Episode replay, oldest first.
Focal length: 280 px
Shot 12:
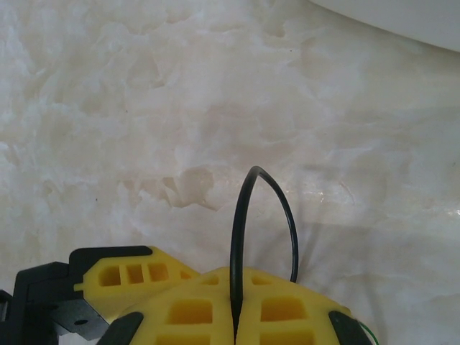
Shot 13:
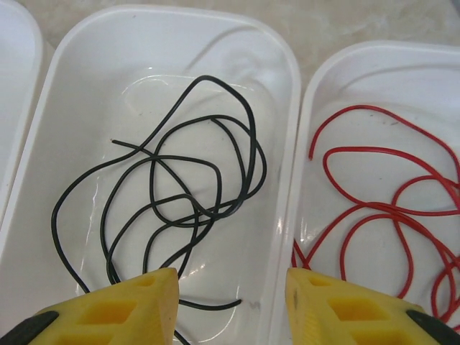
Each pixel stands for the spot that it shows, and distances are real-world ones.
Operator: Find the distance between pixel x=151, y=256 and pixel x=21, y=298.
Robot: 8.4cm.
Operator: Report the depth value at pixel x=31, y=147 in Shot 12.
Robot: 26.0cm.
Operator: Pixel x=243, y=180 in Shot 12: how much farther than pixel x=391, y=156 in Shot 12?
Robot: 3.3cm.
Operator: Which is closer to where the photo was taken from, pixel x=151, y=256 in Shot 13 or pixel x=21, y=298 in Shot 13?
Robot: Pixel x=21, y=298 in Shot 13.
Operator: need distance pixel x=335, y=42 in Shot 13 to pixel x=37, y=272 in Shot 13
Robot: 29.2cm.
